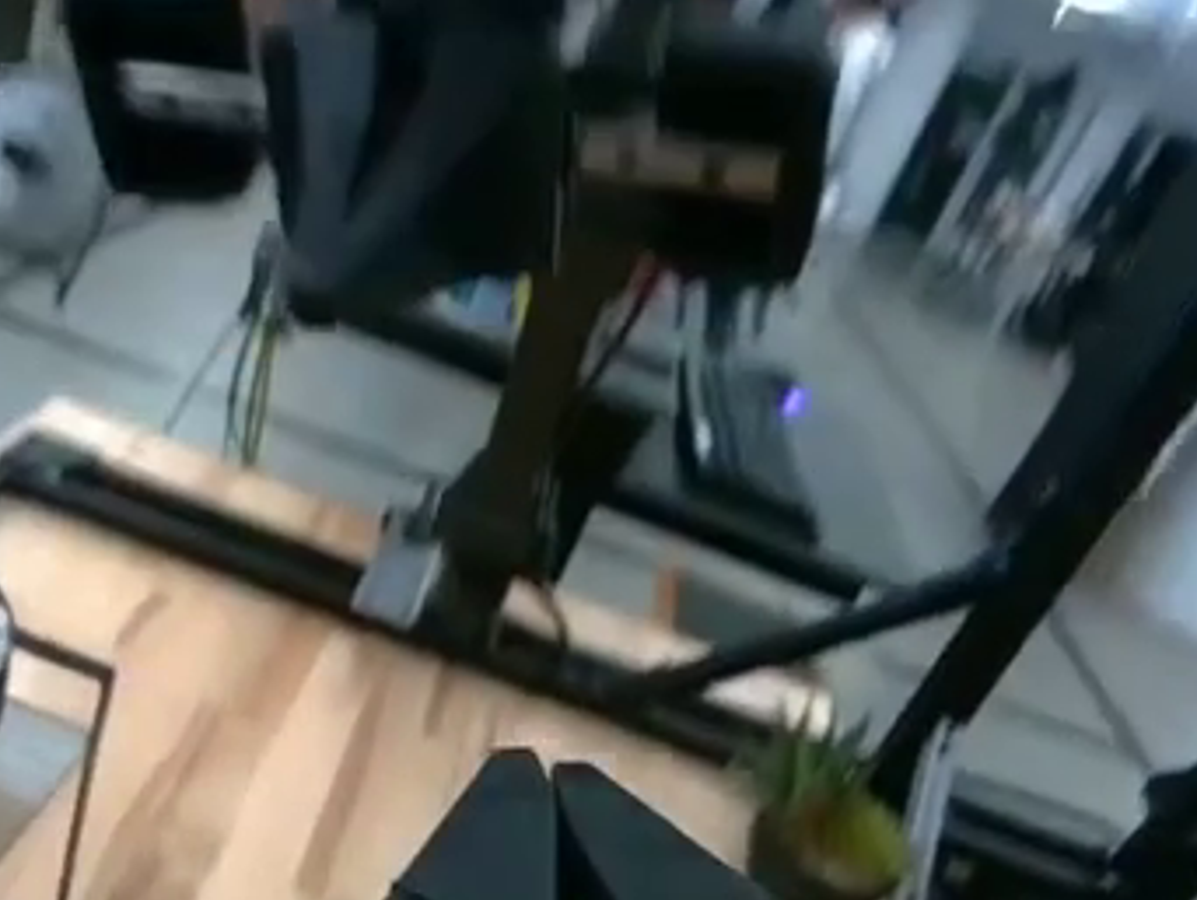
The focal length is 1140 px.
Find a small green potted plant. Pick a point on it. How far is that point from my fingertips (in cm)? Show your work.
Where the fingertips would meet: pixel (563, 805), depth ≈ 11.0 cm
Small green potted plant: pixel (824, 810), depth ≈ 94.6 cm
Ahead = object depth − fingertip depth = 94.6 − 11.0 = 83.6 cm
Right of the fingertips ≈ 29.6 cm
Down from the fingertips ≈ 15.1 cm
Straight-line distance = √(ahead² + right² + down²) = √(83.6² + 29.6² + 15.1²) = 90.0 cm
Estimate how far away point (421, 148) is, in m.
0.282
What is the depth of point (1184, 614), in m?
4.167
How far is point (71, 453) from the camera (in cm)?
127.0
